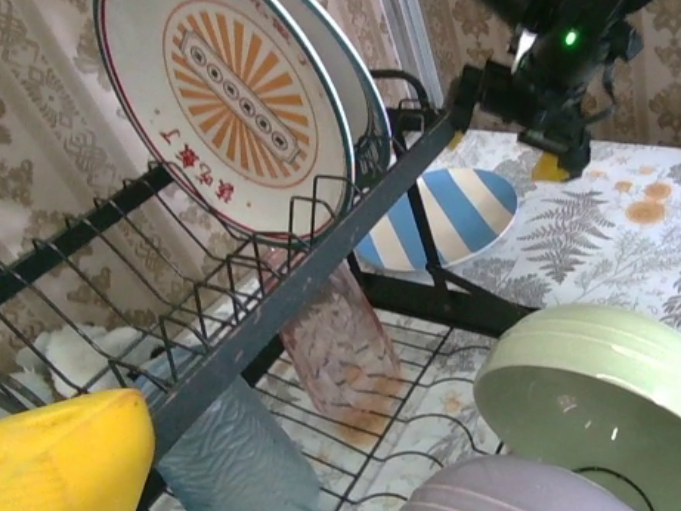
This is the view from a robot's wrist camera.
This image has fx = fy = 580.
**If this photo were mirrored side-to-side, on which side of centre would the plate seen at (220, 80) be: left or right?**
right

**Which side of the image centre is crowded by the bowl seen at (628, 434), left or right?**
right

